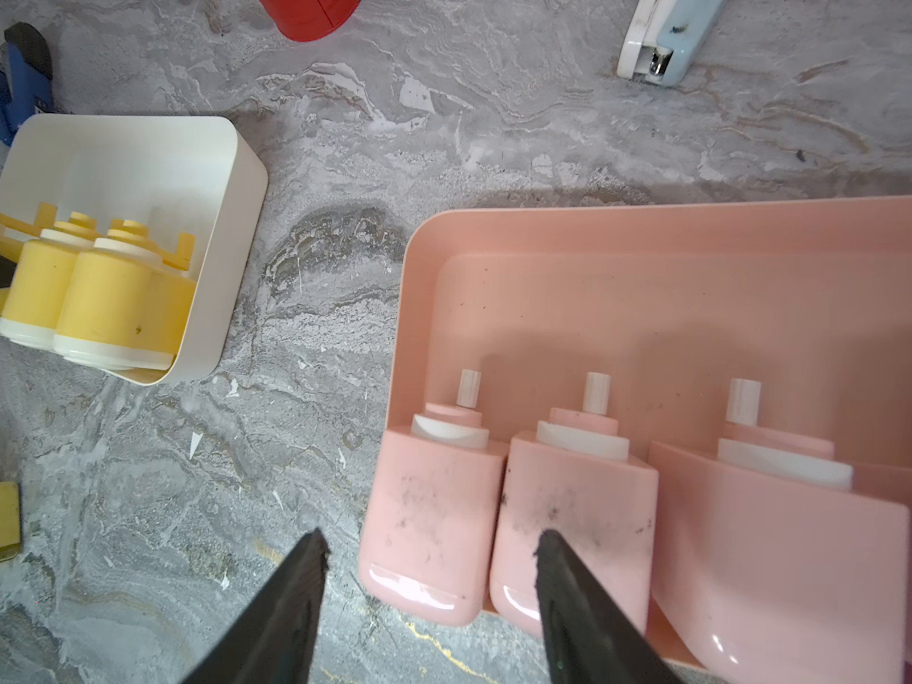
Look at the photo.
(1) How wide is the end pink sharpener at pixel (430,521) from the gripper's point of view? Tell me briefly.
Solution: Maybe 5.2 cm.
(2) So which is further, the end pink sharpener at pixel (430,521) or the pale pink plastic tray? Tell me briefly.
Solution: The pale pink plastic tray, I'd say.
